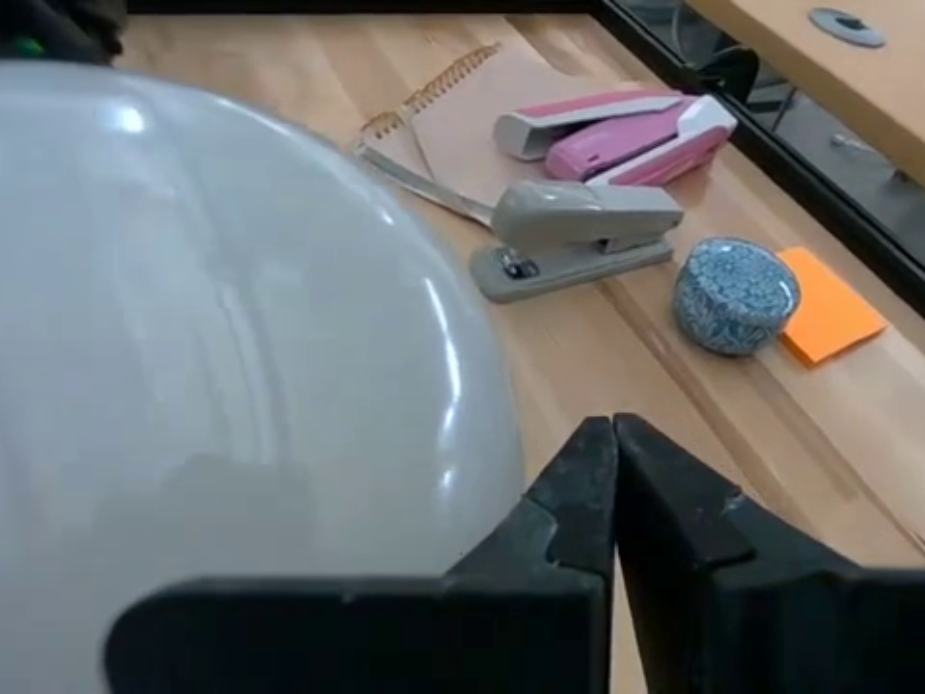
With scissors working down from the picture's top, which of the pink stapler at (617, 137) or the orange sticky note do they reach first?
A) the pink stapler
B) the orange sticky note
A
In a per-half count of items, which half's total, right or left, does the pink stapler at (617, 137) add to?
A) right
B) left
A
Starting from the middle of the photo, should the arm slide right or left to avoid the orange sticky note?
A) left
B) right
A
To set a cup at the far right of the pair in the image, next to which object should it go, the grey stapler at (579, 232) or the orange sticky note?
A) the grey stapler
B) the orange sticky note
B
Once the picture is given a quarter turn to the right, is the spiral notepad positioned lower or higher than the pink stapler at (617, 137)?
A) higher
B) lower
A
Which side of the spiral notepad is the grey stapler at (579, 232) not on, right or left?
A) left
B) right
A
